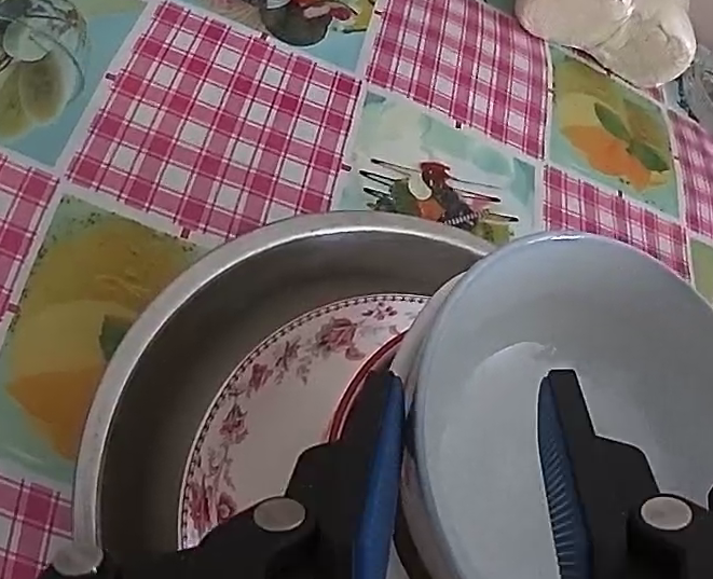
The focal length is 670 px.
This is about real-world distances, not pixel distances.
Q: What's the distance between pixel [86, 278] and pixel [248, 66]? Reply in plain English.
A: Somewhere around 0.144 m.
Q: Tell me: pixel [261, 394] or pixel [248, 66], which is nearer the camera? Reply in plain English.
A: Pixel [261, 394], it seems.
Q: Between pixel [288, 164] and pixel [174, 273], which is at greater depth? Reply in plain English.
A: Probably pixel [288, 164].
Q: Which is more close to camera, pixel [184, 141] or pixel [86, 278]? Reply in plain English.
A: Pixel [86, 278] is the nearer one.
